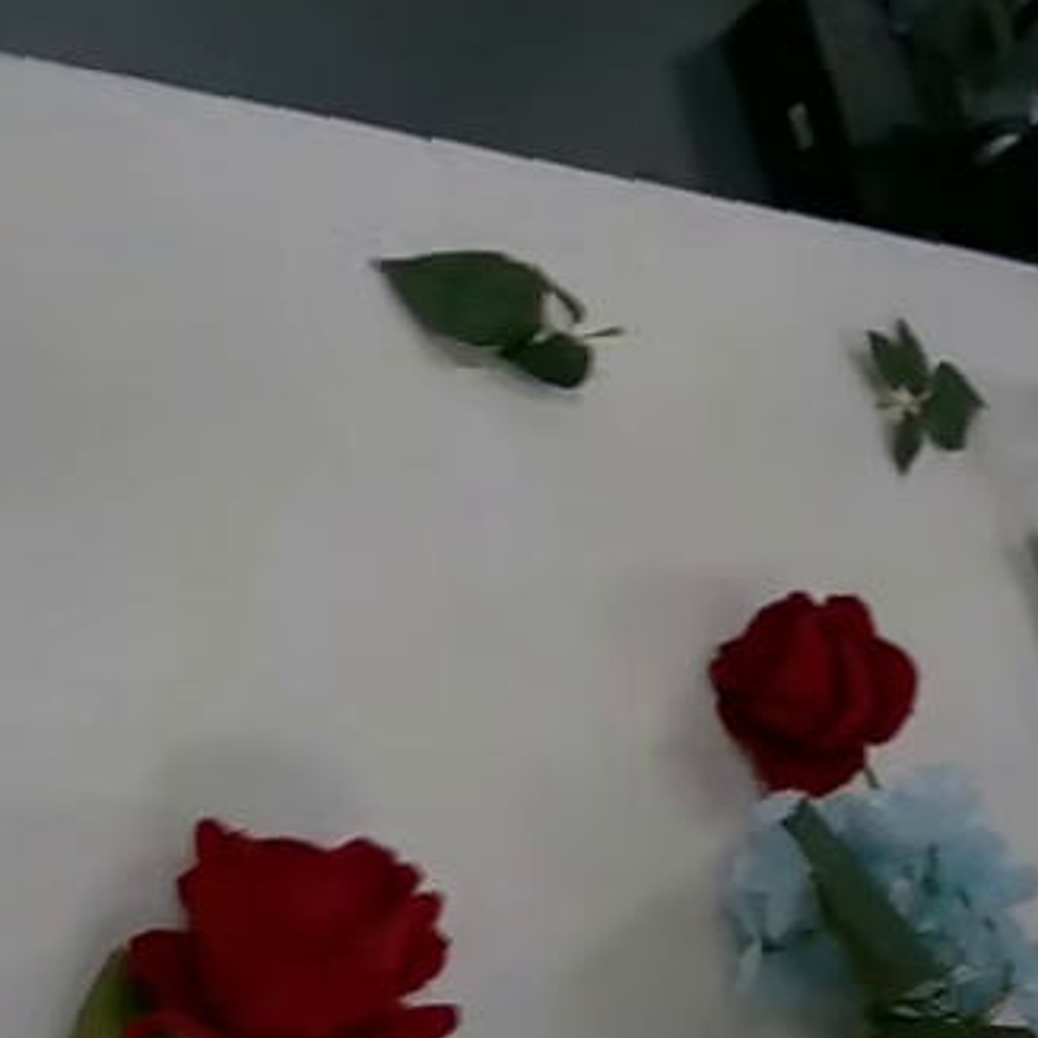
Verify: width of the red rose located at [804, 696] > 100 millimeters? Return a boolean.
False

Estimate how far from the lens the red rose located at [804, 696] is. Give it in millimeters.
Approximately 549 millimeters

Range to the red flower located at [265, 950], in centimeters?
Approximately 33.3 centimeters

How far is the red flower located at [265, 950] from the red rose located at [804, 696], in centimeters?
Approximately 29.1 centimeters

